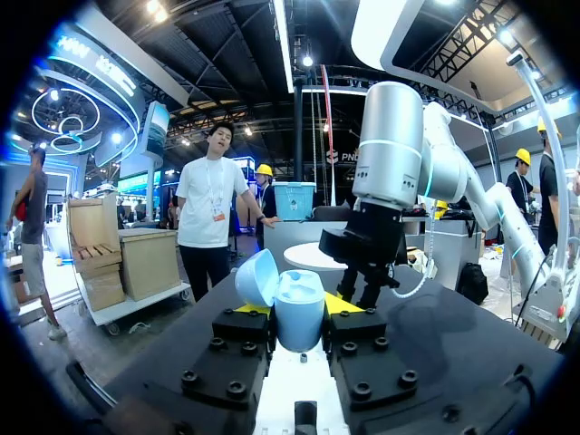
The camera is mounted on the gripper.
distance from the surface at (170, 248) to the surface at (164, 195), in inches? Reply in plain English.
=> The real-world distance between the surface at (170, 248) and the surface at (164, 195) is approximately 190.7 in.
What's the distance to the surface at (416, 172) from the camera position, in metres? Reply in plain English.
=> In this image, the depth of the surface at (416, 172) is roughly 0.212 m.
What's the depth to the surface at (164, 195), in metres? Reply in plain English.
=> In camera coordinates, the surface at (164, 195) has a depth of 4.945 m.
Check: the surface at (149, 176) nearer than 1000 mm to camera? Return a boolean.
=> false
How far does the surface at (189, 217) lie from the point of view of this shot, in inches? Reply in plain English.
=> The surface at (189, 217) sits 42.0 in from the camera.
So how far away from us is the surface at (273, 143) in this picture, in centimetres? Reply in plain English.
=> The distance between the lens and the surface at (273, 143) is 596.6 cm.
